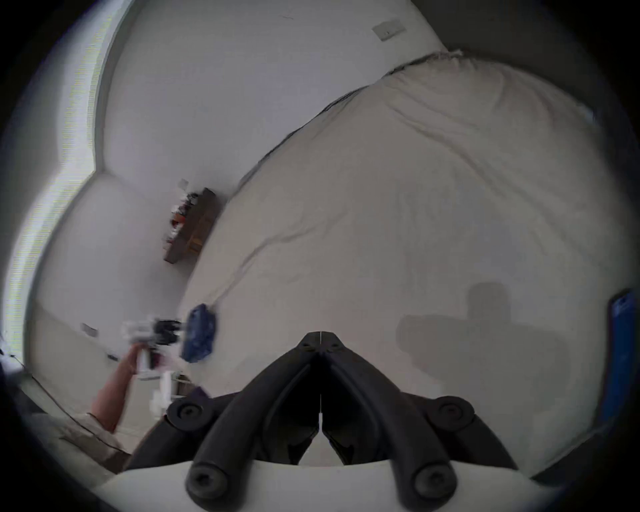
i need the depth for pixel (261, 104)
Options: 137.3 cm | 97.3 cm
97.3 cm
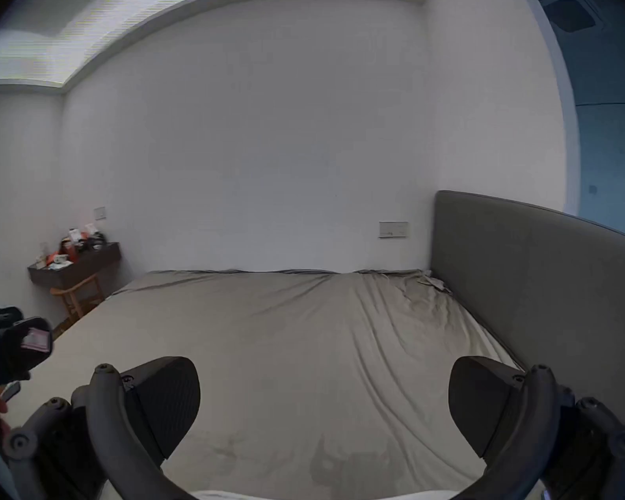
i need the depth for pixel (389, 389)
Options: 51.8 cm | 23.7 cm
51.8 cm
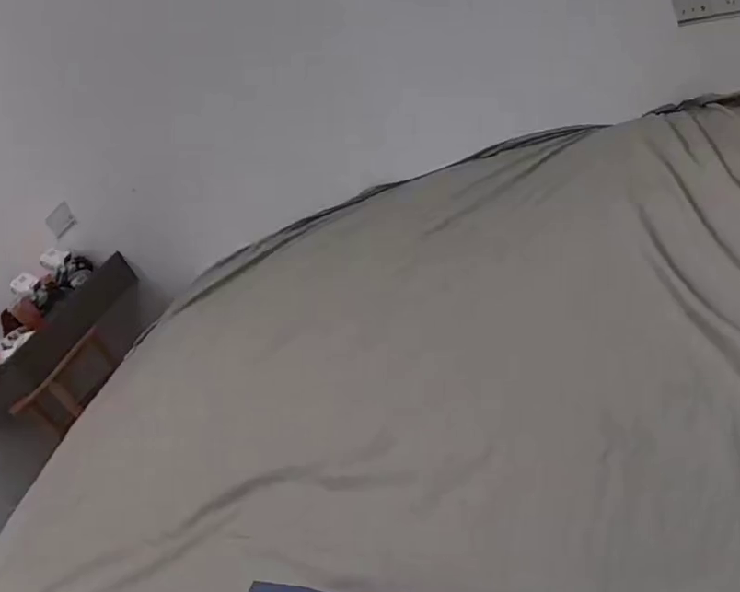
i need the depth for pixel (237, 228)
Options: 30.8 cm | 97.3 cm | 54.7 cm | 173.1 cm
173.1 cm
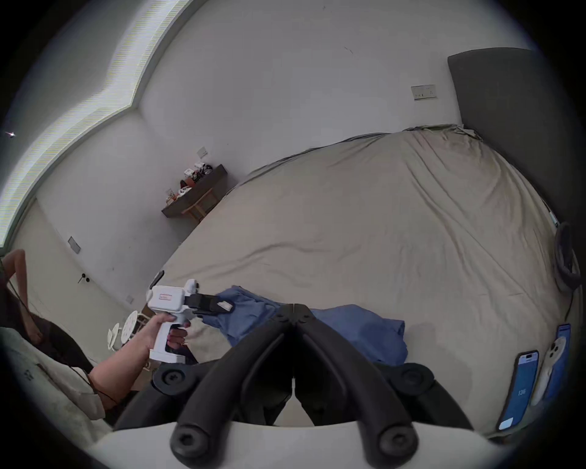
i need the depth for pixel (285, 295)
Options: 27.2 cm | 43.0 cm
43.0 cm
